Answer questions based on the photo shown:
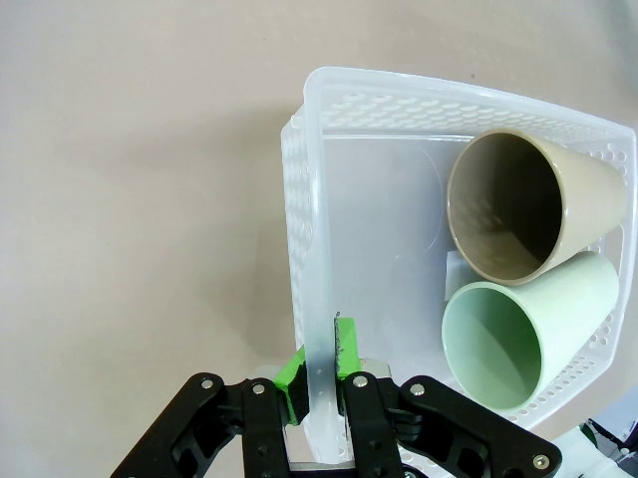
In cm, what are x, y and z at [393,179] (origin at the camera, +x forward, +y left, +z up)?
(23.8, -5.0, 4.4)

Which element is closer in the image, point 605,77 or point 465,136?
point 465,136

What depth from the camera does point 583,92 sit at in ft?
0.861

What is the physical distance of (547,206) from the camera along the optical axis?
245 millimetres

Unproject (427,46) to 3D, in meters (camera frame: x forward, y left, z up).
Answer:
(0.228, -0.079, 0.144)

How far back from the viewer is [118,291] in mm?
221

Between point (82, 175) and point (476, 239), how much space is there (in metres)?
0.264

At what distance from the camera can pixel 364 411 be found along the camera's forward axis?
9.5 cm

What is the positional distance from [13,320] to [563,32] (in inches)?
21.58

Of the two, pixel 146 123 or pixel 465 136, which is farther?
pixel 465 136

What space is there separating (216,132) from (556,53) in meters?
0.306

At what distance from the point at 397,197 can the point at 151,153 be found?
166 millimetres

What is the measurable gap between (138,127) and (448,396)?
0.733 ft

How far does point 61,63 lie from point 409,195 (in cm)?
26.4

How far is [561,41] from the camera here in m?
0.248

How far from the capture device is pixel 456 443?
0.288 ft

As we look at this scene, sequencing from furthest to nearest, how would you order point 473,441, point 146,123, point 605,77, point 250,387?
1. point 605,77
2. point 146,123
3. point 250,387
4. point 473,441

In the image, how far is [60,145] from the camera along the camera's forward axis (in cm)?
19.4

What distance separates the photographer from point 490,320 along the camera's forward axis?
228mm

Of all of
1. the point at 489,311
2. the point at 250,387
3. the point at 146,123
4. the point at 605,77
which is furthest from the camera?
the point at 605,77

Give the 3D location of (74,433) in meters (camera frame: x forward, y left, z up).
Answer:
(0.234, 0.215, -0.167)

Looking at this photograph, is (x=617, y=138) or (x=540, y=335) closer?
(x=540, y=335)

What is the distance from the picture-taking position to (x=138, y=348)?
0.232 meters
